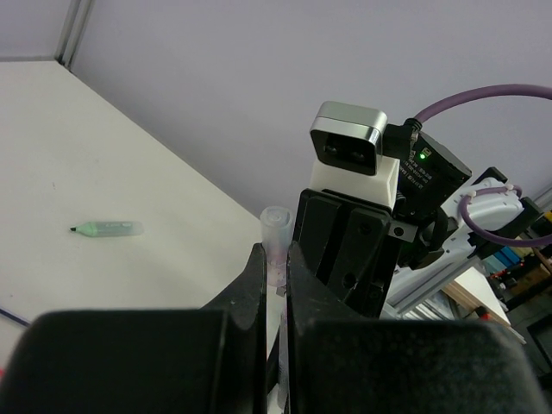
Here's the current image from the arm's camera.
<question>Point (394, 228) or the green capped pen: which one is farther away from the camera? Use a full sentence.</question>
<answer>Comparing how far point (394, 228) and the green capped pen are from the camera, the farther is the green capped pen.</answer>
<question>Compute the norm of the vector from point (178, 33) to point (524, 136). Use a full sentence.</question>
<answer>The vector from point (178, 33) to point (524, 136) has a length of 739 mm.</answer>
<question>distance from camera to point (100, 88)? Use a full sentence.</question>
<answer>In camera coordinates, point (100, 88) has a depth of 808 mm.</answer>
